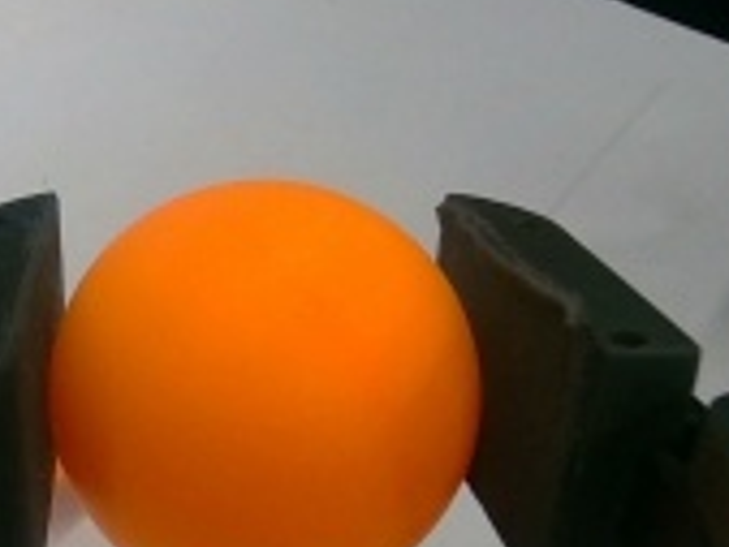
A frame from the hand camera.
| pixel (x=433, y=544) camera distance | 10.2 inches |
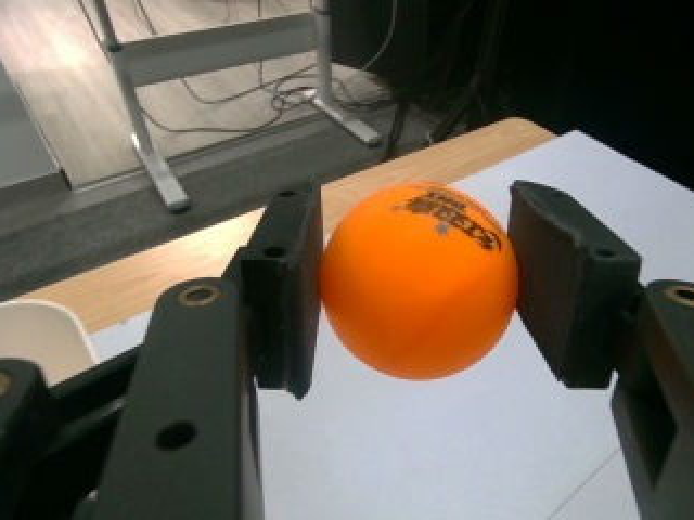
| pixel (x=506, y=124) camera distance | 27.1 inches |
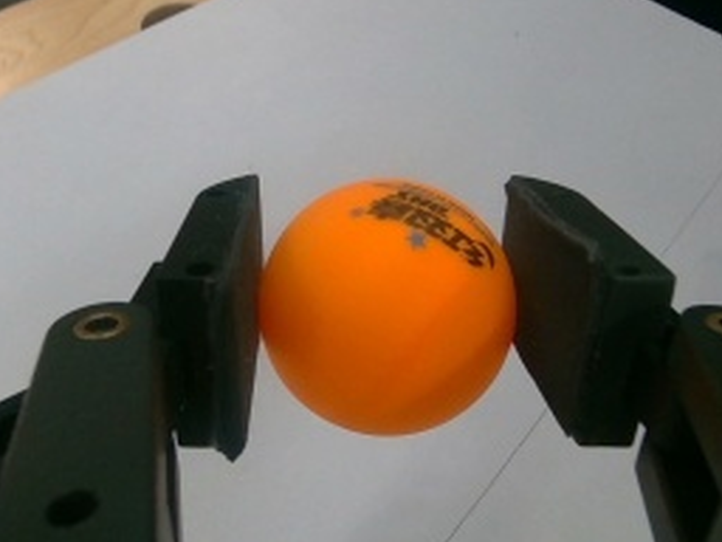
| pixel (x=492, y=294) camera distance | 3.9 inches |
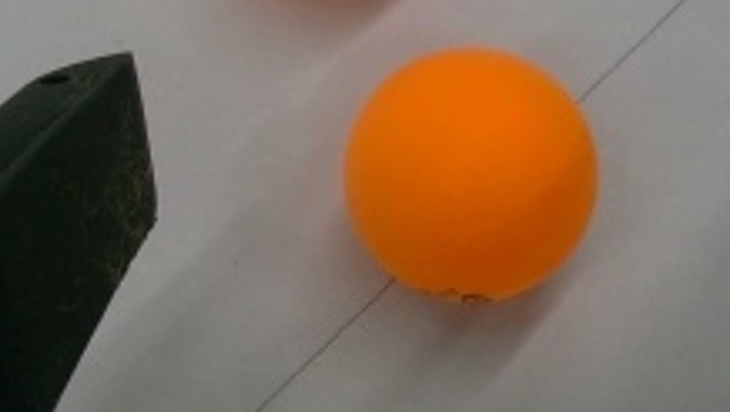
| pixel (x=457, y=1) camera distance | 5.8 inches |
